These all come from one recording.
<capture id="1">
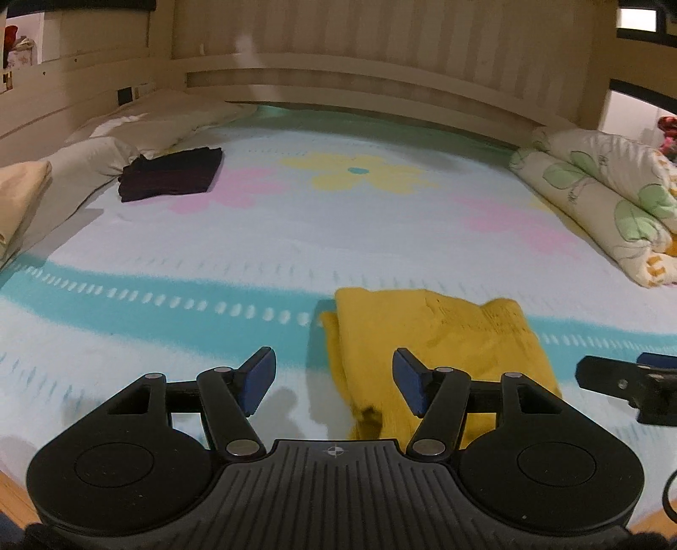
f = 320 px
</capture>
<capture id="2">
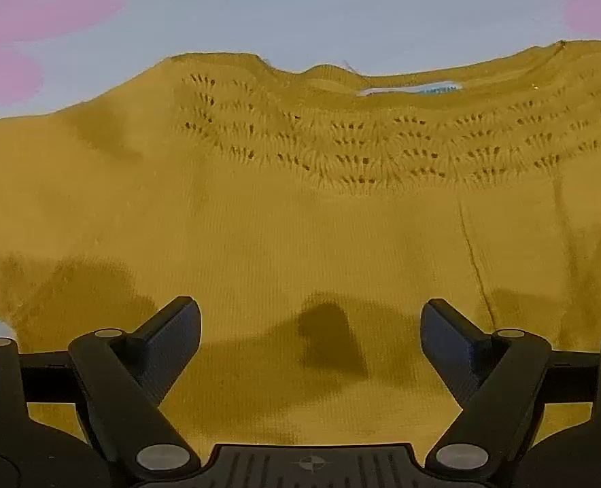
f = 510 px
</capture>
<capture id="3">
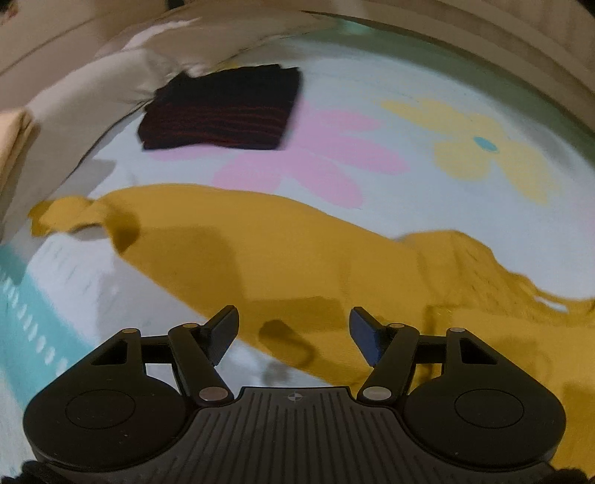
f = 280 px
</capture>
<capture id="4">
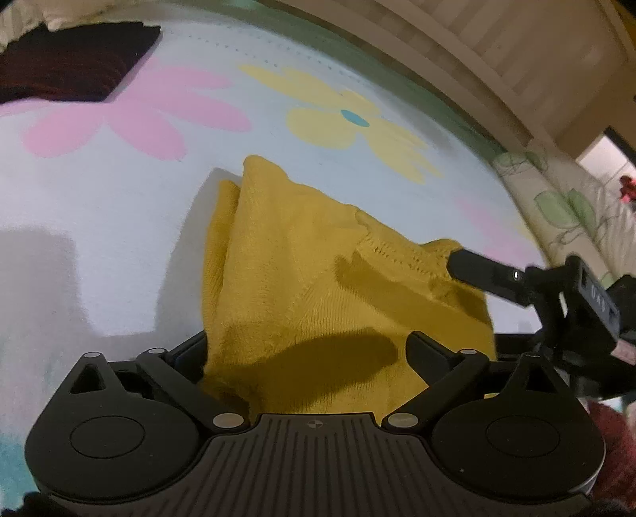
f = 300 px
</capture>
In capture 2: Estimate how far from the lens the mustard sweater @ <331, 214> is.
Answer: 21.9 cm, roughly.
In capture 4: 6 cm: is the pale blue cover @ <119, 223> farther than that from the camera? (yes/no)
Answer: yes
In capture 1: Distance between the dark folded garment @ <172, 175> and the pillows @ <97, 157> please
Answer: Approximately 19.2 cm.
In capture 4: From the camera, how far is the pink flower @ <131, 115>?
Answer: 18.6 cm or so.
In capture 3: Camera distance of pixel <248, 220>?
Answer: Depth: 21.6 cm.
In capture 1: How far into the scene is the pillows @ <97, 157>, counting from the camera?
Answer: It's about 48.1 cm away.
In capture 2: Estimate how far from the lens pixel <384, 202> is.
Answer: About 22.1 cm.
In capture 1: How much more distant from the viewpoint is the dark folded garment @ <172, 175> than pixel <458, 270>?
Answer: 13.3 cm farther.
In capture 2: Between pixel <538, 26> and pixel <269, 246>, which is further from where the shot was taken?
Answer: Pixel <538, 26>, I'd say.
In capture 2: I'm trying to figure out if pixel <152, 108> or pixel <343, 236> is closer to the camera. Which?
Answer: Pixel <343, 236> is closer to the camera.
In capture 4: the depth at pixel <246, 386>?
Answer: 12.4 cm.
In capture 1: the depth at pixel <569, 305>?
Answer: That's 36.1 cm.
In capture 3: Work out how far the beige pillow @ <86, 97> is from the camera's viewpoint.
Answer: It's 25.5 cm away.
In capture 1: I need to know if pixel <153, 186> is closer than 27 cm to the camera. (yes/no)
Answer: no
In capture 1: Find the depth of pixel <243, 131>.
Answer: 84.0 cm, roughly.
